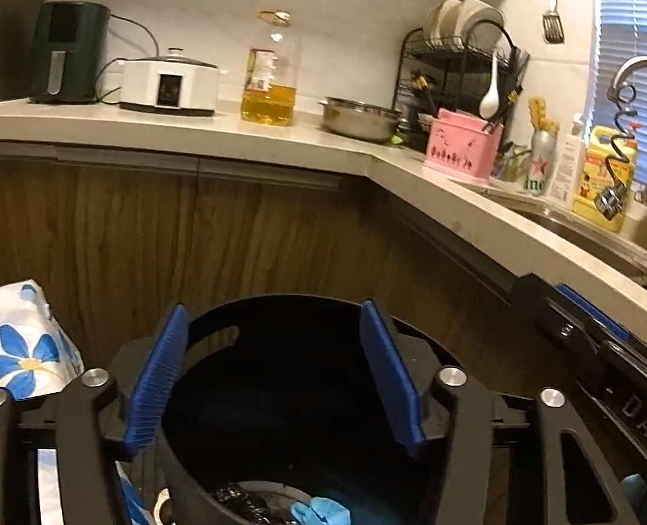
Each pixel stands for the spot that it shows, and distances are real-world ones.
Q1. Measure how far the spot at pixel <412, 446> and the spot at pixel <375, 136> are from each other.
A1. 107.7 centimetres

Q2. Camera distance of the crumpled black bag?
A2. 36.6 centimetres

Q3. Guess how far the black bin at pixel <279, 435> is from the lens.
A3. 37.7 centimetres

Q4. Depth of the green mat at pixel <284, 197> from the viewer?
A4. Green mat not visible

Q5. Guess how far the spot at pixel <192, 46> is from the lens.
A5. 96.5 centimetres

